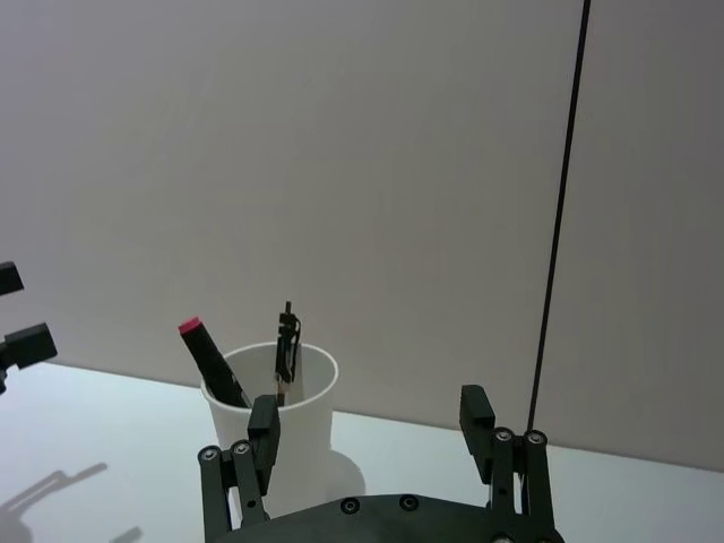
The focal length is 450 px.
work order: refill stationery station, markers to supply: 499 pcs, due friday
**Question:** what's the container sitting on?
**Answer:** a plain white tabletop

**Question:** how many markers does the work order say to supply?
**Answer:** 499 pcs

**Question:** Depth estimate for the point at (160, 482), please. (Unit: mm) Answer in JSON.
**Answer:** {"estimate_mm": 352}

**Question:** The point at (296, 343) is less than 400 mm from camera, true? Answer in JSON.
**Answer:** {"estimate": true}

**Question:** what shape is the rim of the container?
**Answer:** round

**Question:** Given 100 mm, is the cup at (289, 424) nearer the camera than that? Answer in JSON.
**Answer:** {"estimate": false}

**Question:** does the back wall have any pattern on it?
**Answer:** no, it looks plain apart from a thin dark line running down the right side.

